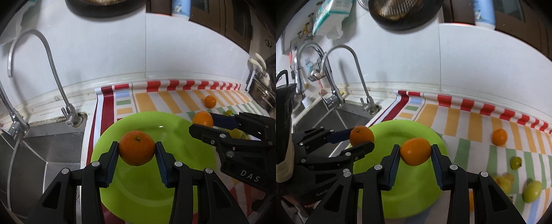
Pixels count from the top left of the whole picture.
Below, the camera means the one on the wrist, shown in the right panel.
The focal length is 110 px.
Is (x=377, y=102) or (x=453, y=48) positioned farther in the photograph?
(x=377, y=102)

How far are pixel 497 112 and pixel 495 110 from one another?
0.59 inches

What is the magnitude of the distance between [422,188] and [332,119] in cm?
48.1

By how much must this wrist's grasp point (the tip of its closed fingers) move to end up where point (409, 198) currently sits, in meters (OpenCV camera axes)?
(-0.010, 0.090, 0.003)

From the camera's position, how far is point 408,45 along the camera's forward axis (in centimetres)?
25.5

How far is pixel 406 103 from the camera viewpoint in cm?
35.7

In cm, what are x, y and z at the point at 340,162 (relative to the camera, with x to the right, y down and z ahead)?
(-7.9, 4.7, 8.5)

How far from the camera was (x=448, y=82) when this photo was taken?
0.289 metres

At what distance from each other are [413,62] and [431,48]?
72 millimetres

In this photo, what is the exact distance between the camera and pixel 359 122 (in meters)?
0.341

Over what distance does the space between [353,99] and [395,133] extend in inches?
14.15

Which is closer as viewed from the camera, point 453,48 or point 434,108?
point 453,48

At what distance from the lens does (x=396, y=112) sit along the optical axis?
327 mm

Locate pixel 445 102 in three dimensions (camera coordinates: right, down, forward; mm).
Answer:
(90, -47, 315)

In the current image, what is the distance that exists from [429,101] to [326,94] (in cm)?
86.7

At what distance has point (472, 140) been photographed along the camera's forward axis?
8.50 inches

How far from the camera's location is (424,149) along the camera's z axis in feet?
0.341

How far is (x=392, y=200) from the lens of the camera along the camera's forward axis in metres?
0.132

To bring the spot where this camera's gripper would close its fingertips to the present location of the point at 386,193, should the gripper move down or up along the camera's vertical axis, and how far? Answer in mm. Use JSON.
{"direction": "down", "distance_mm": 92}

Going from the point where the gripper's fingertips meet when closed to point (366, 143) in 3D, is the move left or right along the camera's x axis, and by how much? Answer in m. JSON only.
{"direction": "left", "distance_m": 0.070}

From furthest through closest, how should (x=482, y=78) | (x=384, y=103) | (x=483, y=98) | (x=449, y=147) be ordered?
(x=384, y=103)
(x=483, y=98)
(x=482, y=78)
(x=449, y=147)

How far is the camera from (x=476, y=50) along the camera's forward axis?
19.3 centimetres

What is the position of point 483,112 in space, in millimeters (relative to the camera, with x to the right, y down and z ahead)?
(202, -17, 271)

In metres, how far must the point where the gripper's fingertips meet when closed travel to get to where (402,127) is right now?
0.128

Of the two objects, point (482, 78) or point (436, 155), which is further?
point (482, 78)

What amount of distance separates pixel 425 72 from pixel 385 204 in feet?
1.098

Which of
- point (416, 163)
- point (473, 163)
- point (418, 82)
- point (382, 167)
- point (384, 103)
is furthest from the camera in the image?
point (384, 103)
